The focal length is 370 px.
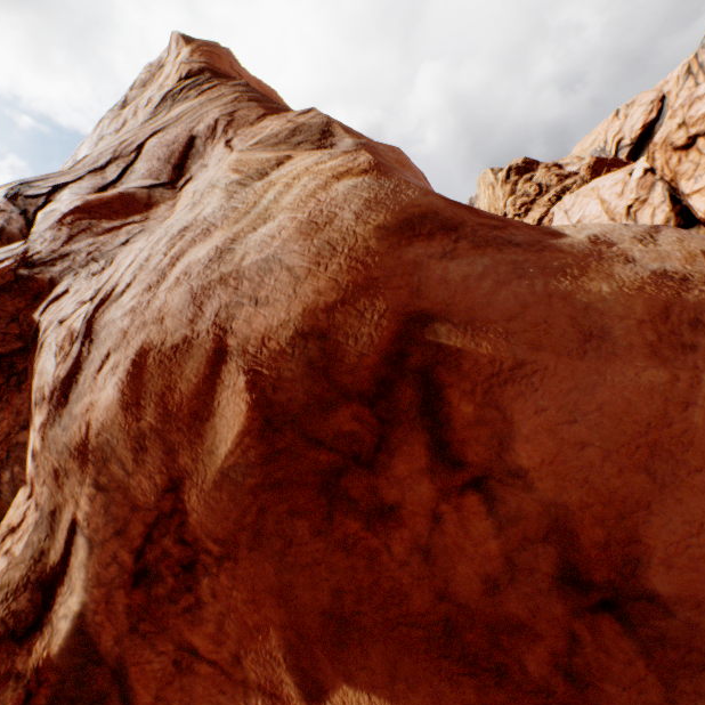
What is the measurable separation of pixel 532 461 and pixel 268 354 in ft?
8.83

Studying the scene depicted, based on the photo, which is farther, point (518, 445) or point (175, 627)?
point (175, 627)

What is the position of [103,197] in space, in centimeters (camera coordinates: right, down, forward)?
(-614, -380, 894)

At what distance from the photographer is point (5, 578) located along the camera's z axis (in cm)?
530

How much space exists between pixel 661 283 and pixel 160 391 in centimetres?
547

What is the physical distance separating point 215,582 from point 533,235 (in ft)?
17.7

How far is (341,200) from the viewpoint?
423cm

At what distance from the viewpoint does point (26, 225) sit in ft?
30.6

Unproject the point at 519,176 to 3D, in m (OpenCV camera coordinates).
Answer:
(24.79, -26.14, 54.81)

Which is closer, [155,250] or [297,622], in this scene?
[297,622]

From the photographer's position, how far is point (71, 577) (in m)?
4.91

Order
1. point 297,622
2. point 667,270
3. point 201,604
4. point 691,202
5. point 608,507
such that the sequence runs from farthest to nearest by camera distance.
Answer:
point 691,202
point 201,604
point 297,622
point 667,270
point 608,507

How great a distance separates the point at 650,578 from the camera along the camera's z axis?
3163 millimetres

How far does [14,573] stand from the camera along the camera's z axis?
5312 millimetres

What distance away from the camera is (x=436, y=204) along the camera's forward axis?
4.15 meters

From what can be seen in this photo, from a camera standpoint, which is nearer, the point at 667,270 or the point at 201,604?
the point at 667,270

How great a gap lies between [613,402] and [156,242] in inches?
255

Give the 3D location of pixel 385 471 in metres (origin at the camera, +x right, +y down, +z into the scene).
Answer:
(0.31, 1.14, 3.47)

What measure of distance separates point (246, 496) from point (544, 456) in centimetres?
298

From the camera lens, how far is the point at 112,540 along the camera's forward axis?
470cm

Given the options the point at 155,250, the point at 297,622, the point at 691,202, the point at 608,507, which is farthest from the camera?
the point at 691,202

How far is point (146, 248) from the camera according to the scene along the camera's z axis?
6121 mm

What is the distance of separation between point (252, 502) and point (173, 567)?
158cm
